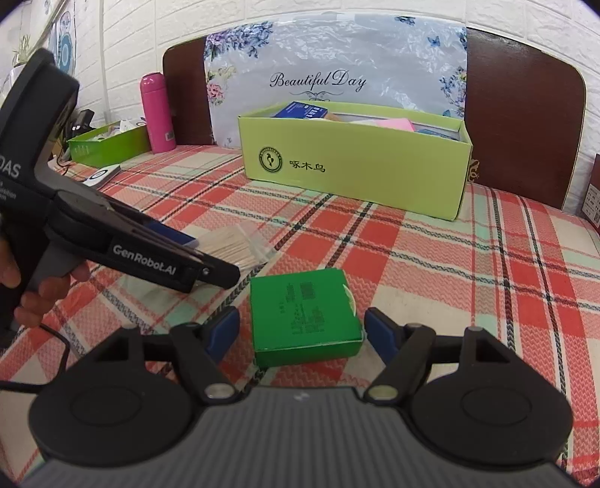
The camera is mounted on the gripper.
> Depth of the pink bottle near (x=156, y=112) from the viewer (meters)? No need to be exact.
Approx. 0.53 meters.
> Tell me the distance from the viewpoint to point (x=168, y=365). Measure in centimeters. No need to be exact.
Approx. 13 centimeters.
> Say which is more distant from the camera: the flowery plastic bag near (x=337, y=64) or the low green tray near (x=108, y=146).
The low green tray.
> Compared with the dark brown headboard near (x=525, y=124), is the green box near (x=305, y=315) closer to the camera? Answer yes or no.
Yes.
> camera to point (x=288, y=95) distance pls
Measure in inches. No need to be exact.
Approx. 17 inches.
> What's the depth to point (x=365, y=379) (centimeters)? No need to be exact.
Approx. 14 centimeters.
